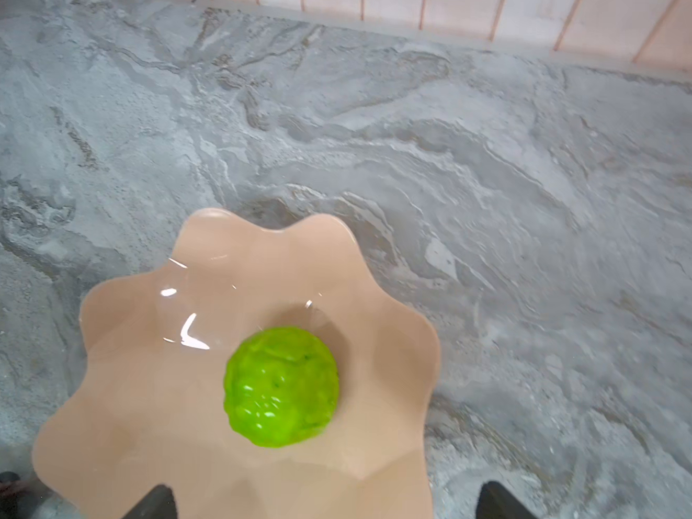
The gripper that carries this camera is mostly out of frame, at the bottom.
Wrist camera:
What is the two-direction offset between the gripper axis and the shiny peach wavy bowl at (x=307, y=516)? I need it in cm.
Left: 0.8 cm, down: 13.0 cm.

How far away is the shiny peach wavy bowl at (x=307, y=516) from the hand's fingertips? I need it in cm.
15.5 cm.

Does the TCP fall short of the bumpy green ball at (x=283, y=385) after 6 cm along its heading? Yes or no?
Yes.

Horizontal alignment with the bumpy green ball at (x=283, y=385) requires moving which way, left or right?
Left.

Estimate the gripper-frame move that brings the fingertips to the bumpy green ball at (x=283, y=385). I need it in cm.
Left: 2.0 cm, down: 4.0 cm, forward: 9.5 cm.

